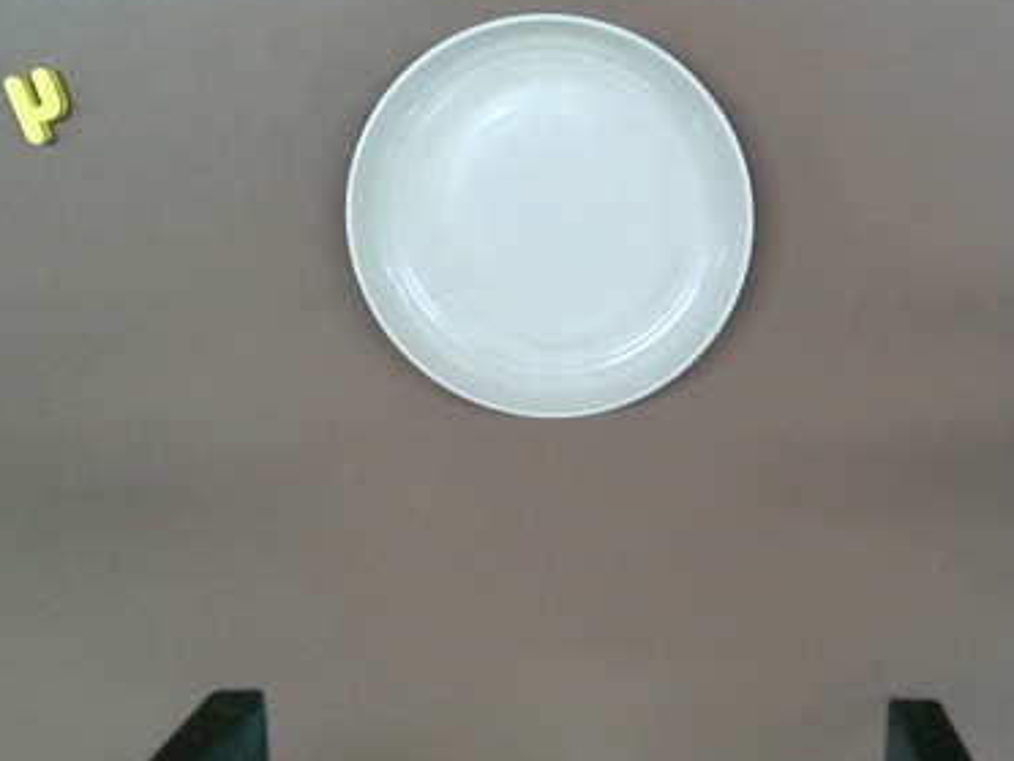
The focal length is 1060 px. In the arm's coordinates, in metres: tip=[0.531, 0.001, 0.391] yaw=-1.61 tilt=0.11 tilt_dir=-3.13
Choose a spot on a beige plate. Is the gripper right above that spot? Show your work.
Beige plate: at (546, 214)
Going straight down, the gripper lands at: (622, 284)
Offset right in the image ~ -0.038 m
Offset up in the image ~ 0.038 m
Image right, in the arm's axes = (cos(yaw), sin(yaw)) = (cos(-1.61), sin(-1.61)) = (-0.039, -0.999)
Image up, in the arm's axes = (-sin(yaw), cos(yaw)) = (0.999, -0.039)
Move = offset right * image right + offset up * image up = -0.038 * (-0.039, -0.999) + 0.038 * (0.999, -0.039) = (0.039, 0.036) m
Goal = tip + move = (0.531, 0.001) + (0.039, 0.036) = (0.570, 0.037) m
Length of the move = sqrt(0.039**2 + 0.036**2) = 0.053 m
Lined up (within 0.02 m)? 0.053 >= 0.02, so no
